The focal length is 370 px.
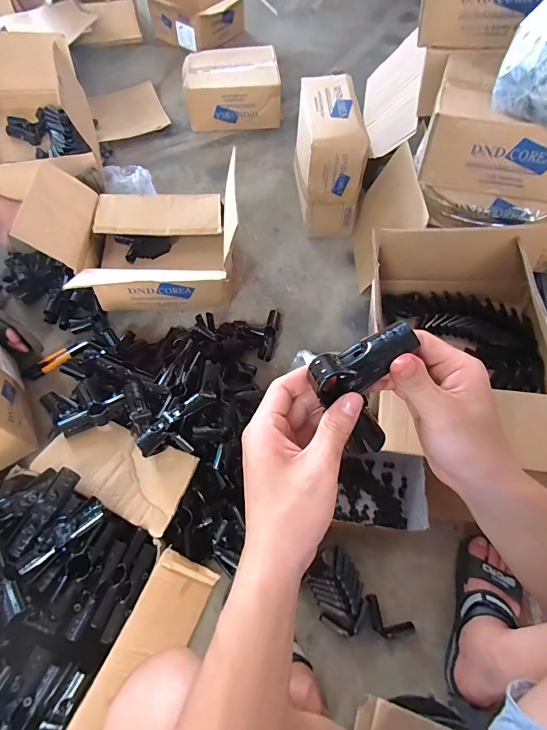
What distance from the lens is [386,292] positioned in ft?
2.824

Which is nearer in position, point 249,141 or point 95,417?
point 95,417

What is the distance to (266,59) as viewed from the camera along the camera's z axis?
135.7 cm

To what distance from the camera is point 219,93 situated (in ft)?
4.182

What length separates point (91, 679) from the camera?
508 millimetres

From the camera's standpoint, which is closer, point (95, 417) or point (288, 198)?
point (95, 417)

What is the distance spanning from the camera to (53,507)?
22.79 inches

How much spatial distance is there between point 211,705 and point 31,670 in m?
0.443

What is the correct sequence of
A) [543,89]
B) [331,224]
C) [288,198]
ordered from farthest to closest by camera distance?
[288,198]
[331,224]
[543,89]

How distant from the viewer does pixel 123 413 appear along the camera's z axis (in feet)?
2.323

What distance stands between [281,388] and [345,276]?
0.823 meters

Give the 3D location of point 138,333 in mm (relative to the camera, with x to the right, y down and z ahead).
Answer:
(-341, -81, 940)

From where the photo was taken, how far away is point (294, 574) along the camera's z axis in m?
0.232

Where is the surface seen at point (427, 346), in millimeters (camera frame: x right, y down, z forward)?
(118, -14, 286)

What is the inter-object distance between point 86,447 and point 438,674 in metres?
0.715

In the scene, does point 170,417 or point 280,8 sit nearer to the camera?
point 170,417

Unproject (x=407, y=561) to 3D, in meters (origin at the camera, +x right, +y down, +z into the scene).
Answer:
(0.249, 0.366, 0.695)

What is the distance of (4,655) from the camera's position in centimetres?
48.1

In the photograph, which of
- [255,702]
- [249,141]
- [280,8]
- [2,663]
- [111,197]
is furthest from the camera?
[280,8]

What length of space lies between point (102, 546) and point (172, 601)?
0.143m

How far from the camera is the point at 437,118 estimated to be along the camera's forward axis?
71.0cm

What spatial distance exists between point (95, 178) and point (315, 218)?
1.999ft

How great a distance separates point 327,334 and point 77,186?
71.3 cm
